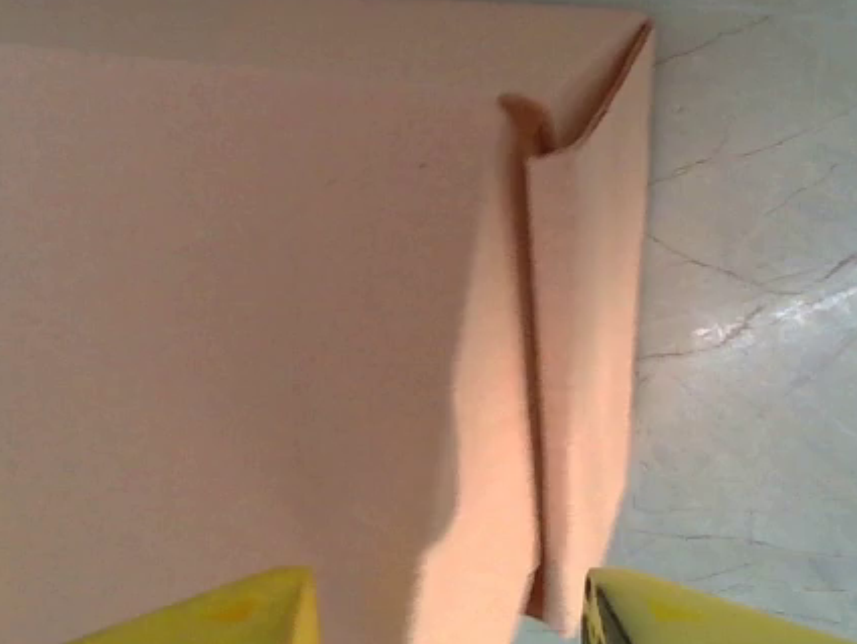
* **the paper box at (210,287) left-right offset relative to the gripper:** Left 3.3 centimeters
* **the paper box at (210,287) offset from the fingertips along pointing direction:** 3.3 centimeters
* **Up or down in image to aim the jaws at the paper box at (210,287):** Up
